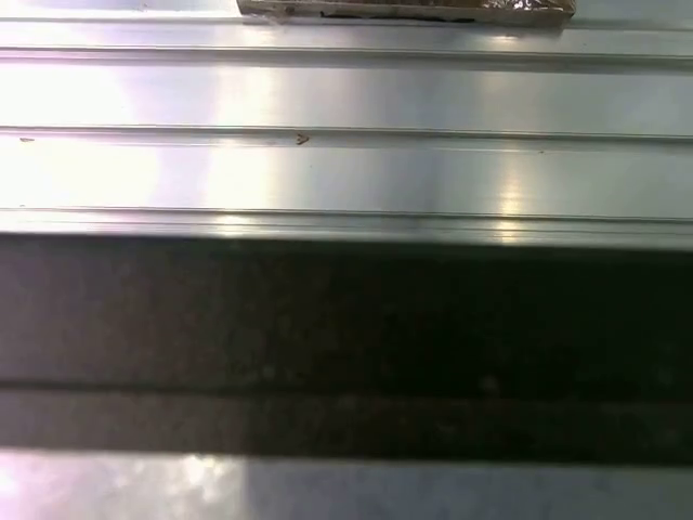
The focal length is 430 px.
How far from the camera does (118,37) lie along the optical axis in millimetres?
207

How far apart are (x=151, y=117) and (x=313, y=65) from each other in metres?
0.082

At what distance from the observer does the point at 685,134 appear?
19.9 cm

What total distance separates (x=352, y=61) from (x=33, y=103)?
0.155m

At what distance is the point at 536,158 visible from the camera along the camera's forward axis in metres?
0.200

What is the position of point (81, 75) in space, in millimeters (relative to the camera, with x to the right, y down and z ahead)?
(-127, -92, 206)

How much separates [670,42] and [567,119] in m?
0.064

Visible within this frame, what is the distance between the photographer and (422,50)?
0.675 feet

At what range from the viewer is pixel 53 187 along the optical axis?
0.648 feet

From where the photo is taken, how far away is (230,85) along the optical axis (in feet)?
0.673

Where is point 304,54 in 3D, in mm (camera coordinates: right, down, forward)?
(-19, -101, 206)

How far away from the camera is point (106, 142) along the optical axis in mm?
202

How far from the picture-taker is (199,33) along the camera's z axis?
0.680ft

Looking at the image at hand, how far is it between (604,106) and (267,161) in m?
0.161
